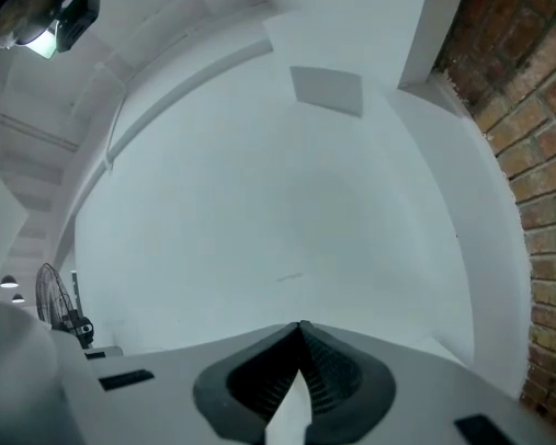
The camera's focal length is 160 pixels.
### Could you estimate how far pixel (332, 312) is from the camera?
0.37 m

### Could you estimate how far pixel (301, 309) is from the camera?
0.40 m

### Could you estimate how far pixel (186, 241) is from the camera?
0.55 m

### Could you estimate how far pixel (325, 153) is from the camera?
0.46 m

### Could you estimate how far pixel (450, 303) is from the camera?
0.22 m

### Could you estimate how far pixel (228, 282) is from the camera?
0.48 m

